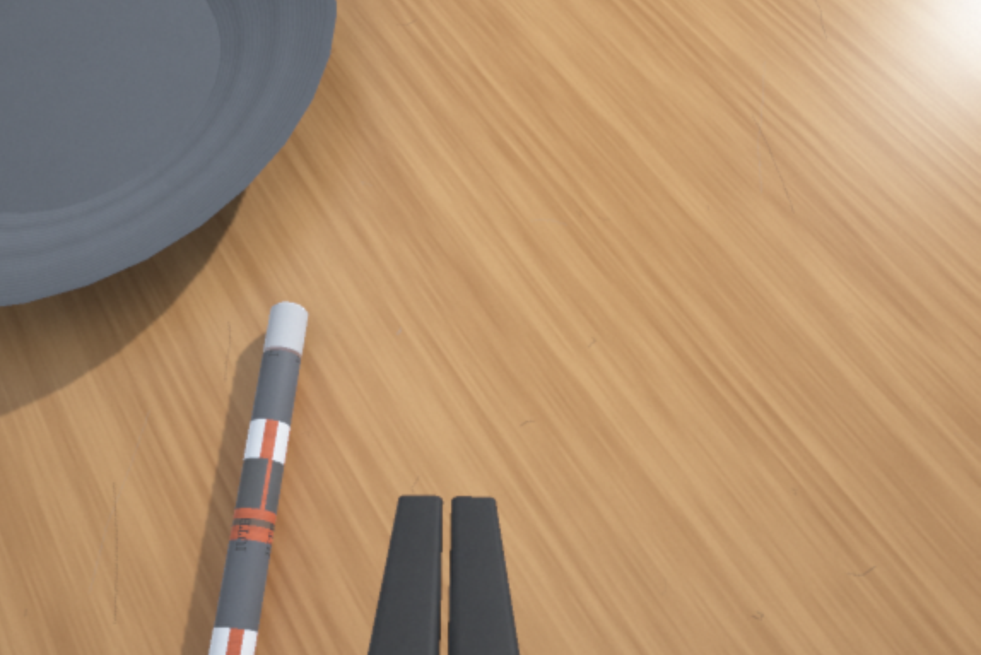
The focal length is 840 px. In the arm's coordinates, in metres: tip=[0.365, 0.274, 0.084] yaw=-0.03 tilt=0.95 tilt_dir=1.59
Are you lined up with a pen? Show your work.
Pen: at (250, 539)
Going straight down, the gripper lands at: (475, 641)
Gap right in the picture ≈ -0.054 m
Gap up in the picture ≈ 0.021 m
Picture right, in the arm's axes = (cos(yaw), sin(yaw)) = (cos(-0.03), sin(-0.03)) = (1.000, -0.030)
Picture up, in the arm's axes = (-sin(yaw), cos(yaw)) = (0.030, 1.000)
Move = gap right * picture right + gap up * picture up = -0.054 * (1.000, -0.030) + 0.021 * (0.030, 1.000) = (-0.053, 0.023) m
Goal = tip + move = (0.365, 0.274) + (-0.053, 0.023) = (0.312, 0.297) m
Distance to move = sqrt((-0.053)^2 + 0.023^2) = 0.058 m
Lined up (within 0.02 m)? 0.058 >= 0.02, so no
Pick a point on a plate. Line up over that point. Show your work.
Plate: at (84, 101)
Going straight down, the gripper lands at: (475, 641)
Gap right in the picture ≈ -0.127 m
Gap up in the picture ≈ 0.164 m
Picture right, in the arm's axes = (cos(yaw), sin(yaw)) = (cos(-0.03), sin(-0.03)) = (1.000, -0.030)
Picture up, in the arm's axes = (-sin(yaw), cos(yaw)) = (0.030, 1.000)
Move = gap right * picture right + gap up * picture up = -0.127 * (1.000, -0.030) + 0.164 * (0.030, 1.000) = (-0.122, 0.168) m
Goal = tip + move = (0.365, 0.274) + (-0.122, 0.168) = (0.243, 0.442) m
Distance to move = sqrt((-0.122)^2 + 0.168^2) = 0.208 m
Lined up to begin with (within 0.02 m)? 0.208 >= 0.02, so no
